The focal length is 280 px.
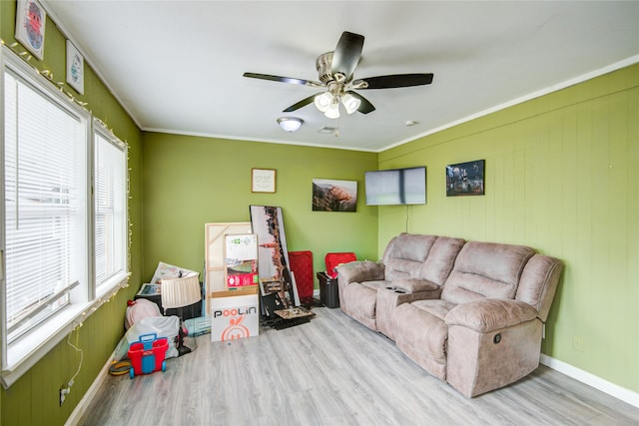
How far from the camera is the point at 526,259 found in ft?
8.54

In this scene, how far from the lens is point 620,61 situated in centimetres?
213

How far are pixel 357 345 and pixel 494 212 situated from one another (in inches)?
82.7

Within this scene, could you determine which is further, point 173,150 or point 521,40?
point 173,150

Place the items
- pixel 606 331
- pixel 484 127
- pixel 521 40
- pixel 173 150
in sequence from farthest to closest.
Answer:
pixel 173 150
pixel 484 127
pixel 606 331
pixel 521 40

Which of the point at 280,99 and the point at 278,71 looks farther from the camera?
the point at 280,99

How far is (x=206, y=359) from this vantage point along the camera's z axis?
2766 millimetres

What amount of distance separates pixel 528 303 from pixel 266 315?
2.88 m

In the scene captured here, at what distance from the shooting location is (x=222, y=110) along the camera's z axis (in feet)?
10.4

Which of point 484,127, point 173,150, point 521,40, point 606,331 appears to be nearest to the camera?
point 521,40

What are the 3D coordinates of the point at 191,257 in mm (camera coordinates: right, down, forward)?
(-1837, 643, 4043)

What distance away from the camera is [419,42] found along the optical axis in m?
1.90

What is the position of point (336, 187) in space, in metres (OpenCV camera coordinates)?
(0.30, -0.45, 4.89)

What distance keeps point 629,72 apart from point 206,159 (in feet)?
14.7

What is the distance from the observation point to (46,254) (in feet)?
5.38

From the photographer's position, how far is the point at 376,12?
161 cm

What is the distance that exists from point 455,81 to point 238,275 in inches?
129

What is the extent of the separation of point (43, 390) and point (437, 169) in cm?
420

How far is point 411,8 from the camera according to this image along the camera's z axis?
5.18 feet

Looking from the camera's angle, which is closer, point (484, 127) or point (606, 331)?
point (606, 331)

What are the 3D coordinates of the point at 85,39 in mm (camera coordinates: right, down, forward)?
(-1554, -1153, 1874)

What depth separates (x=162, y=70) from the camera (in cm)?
228

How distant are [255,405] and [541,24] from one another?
3190 mm
